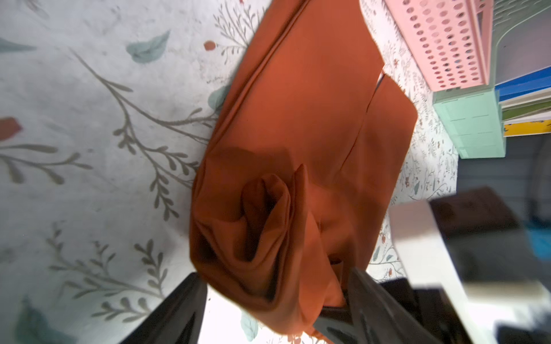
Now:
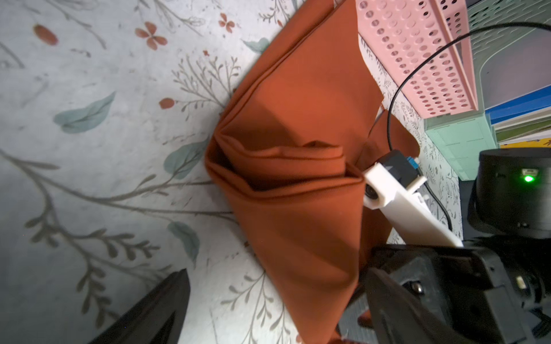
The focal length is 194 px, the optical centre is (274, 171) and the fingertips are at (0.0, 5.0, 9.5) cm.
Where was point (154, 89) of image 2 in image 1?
[200, 31]
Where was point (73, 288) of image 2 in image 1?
[147, 187]
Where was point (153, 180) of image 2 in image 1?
[200, 113]
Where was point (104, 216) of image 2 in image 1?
[165, 136]
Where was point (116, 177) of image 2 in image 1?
[173, 105]
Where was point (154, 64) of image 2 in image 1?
[199, 7]
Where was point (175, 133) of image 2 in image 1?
[216, 74]
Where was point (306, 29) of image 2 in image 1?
out of view
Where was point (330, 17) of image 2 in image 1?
out of view
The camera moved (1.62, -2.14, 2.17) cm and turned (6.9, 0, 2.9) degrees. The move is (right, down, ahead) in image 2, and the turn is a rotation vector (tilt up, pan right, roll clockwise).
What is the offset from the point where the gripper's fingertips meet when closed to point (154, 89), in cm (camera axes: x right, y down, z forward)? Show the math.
In image 1: (200, 31)
Lens distortion: small
Corrected for the turn = (200, 31) rotated by (-6.9, 0, -2.9) degrees = (199, 67)
Shift in x = 199 - 154 = 45 px
Pixels from centre = 199 - 274 = -75 px
Depth = (focal length * move right - pixels from centre * move ahead) / shift = (194 * 1.62 - (-75) * 2.17) / 45 = (314.28 - (-162.75)) / 45 = 477.03 / 45 = 10.6 cm
Right of the camera ~ -6.6 cm
Down from the camera ~ -4.2 cm
Offset = (right, down, depth) - fingertips = (-6.6, -4.2, 10.6) - (0.0, 5.0, 9.5) = (-6.6, -9.2, 1.1) cm
Is that point where the fingertips would close? no
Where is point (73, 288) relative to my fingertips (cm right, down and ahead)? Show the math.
In image 1: (147, 187)
Lens distortion: small
Corrected for the turn = (147, 187) rotated by (-6.9, 0, -2.9) degrees = (146, 217)
Shift in x = 146 - 73 = 73 px
Pixels from centre = 146 - 274 = -128 px
Depth = (focal length * move right - pixels from centre * move ahead) / shift = (194 * 1.62 - (-128) * 2.17) / 73 = (314.28 - (-277.76)) / 73 = 592.04 / 73 = 8.1 cm
Right of the camera ~ -8.5 cm
Down from the camera ~ 4.6 cm
Offset = (right, down, depth) - fingertips = (-8.5, 4.6, 8.1) - (0.0, 5.0, 9.5) = (-8.5, -0.4, -1.4) cm
Is that point where the fingertips would close? no
